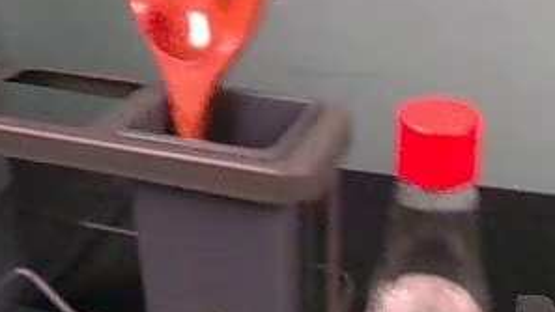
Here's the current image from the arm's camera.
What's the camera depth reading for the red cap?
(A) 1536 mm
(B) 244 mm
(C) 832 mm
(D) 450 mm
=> (B)
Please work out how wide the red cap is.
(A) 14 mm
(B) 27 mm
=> (B)
